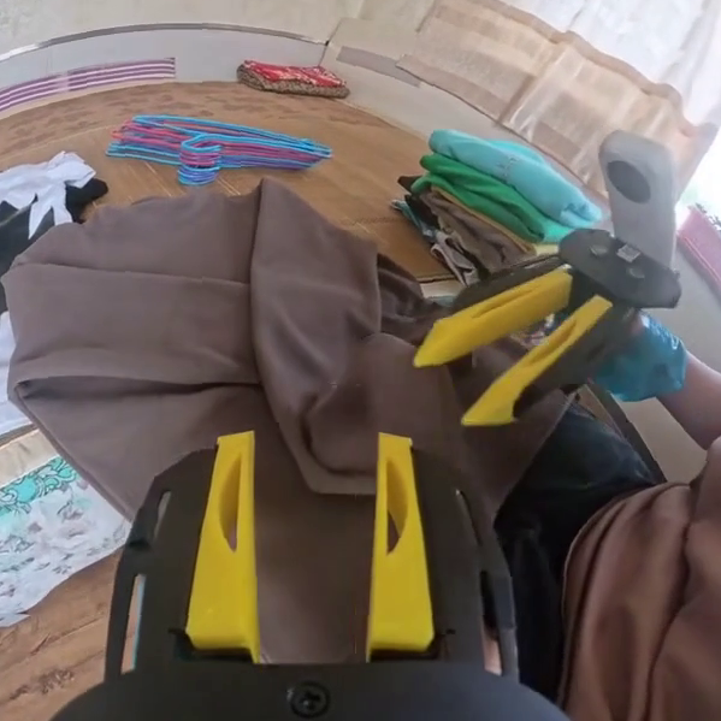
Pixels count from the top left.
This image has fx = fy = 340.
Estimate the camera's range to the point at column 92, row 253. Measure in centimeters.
Around 33.4 centimeters.
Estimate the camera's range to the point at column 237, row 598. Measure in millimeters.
Around 56 millimeters.
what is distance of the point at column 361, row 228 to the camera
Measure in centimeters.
Around 64.5 centimeters.
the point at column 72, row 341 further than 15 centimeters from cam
Yes.
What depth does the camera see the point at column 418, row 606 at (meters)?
Around 0.058 meters.
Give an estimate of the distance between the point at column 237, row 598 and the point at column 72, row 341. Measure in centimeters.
Around 31.8 centimeters.
